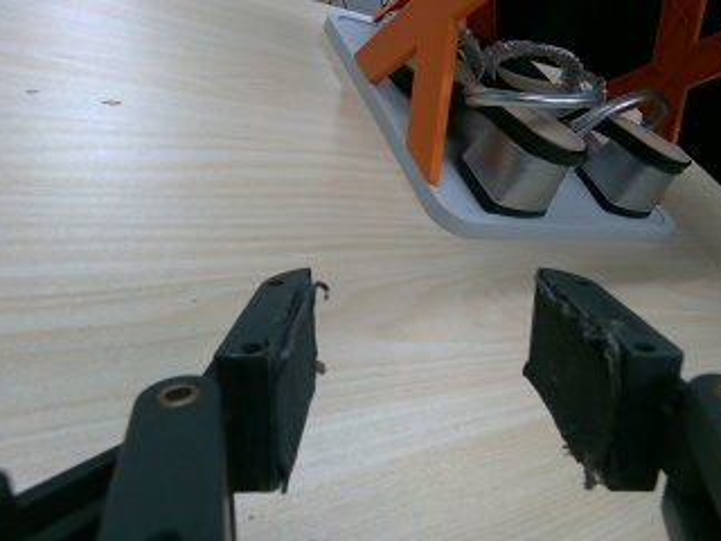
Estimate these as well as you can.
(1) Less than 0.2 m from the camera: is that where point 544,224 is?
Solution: No
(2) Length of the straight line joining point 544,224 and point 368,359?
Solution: ~17.0 cm
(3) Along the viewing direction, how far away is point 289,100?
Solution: ~31.4 cm
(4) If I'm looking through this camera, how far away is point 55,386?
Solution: ~14.8 cm
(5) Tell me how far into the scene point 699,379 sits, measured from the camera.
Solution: ~6.5 cm
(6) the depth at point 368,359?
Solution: ~20.0 cm
